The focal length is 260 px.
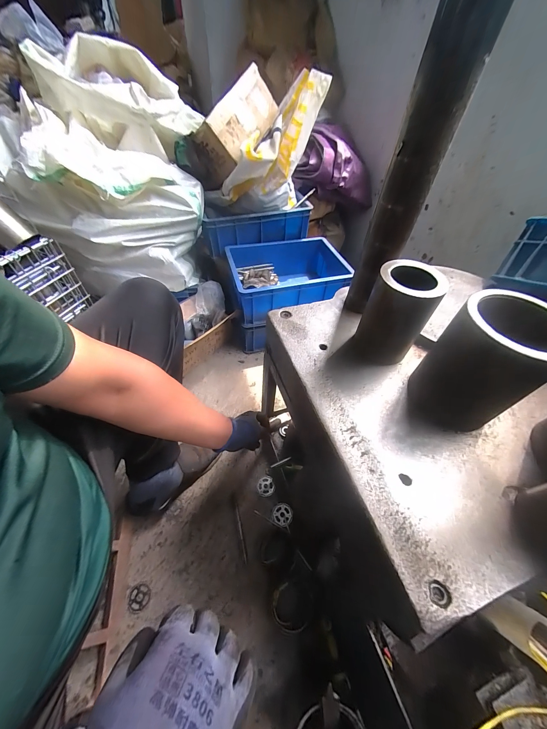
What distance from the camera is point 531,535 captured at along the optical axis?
0.284 meters

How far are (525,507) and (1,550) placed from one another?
502 mm

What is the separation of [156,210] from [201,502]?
0.877m

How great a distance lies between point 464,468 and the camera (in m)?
0.330

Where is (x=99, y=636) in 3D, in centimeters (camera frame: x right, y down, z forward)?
(-33.2, 51.8, 50.4)

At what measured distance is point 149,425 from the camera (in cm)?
40.8

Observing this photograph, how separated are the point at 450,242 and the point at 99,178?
1060 mm

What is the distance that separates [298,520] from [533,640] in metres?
0.439

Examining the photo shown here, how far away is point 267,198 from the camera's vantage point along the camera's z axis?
929mm

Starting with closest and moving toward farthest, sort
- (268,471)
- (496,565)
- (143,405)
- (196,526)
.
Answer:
(496,565) < (143,405) < (196,526) < (268,471)

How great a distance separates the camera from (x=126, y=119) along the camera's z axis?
2.492ft

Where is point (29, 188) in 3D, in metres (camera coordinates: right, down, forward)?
(-0.674, -0.487, 0.732)

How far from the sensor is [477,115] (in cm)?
76.1

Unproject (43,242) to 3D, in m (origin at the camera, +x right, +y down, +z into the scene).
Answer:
(-0.631, -0.334, 0.726)

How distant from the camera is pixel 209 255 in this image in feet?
3.407

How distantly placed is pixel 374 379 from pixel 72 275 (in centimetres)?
93.8

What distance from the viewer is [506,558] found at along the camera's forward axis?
0.274 m

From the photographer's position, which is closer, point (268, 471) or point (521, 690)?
point (521, 690)

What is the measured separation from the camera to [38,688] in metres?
0.233

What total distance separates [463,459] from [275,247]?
0.913 metres

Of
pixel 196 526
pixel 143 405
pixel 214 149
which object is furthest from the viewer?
pixel 214 149

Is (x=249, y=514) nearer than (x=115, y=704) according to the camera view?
No

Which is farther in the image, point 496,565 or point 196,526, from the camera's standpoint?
point 196,526
